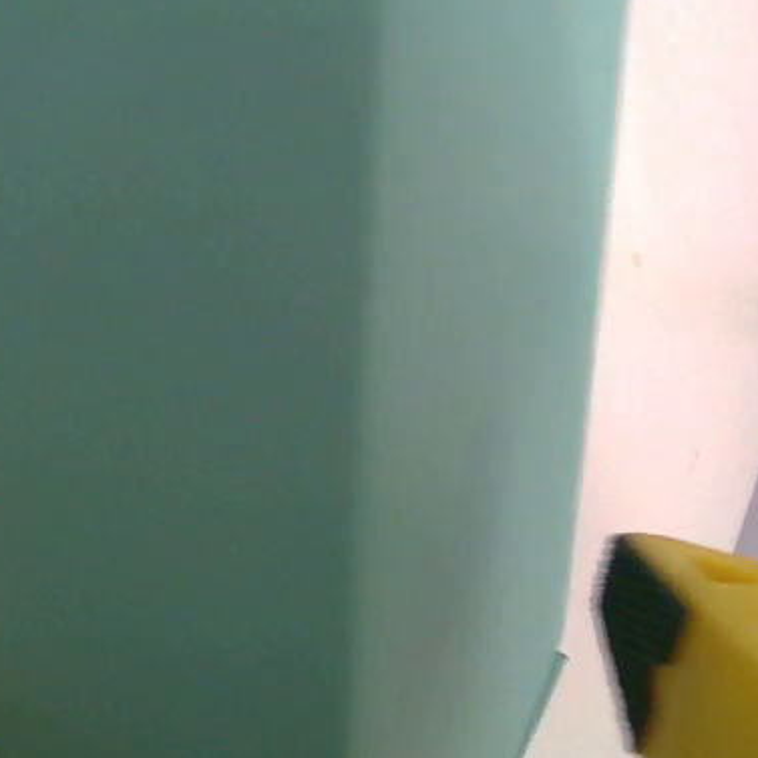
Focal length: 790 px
In the wrist-mounted camera's picture, how far above or below the tool's aim does the paper box at (216,264) appear? 0.052 m up
Estimate how far the paper box at (216,264) sits to the left or right of the gripper tips. 0.006 m to the left
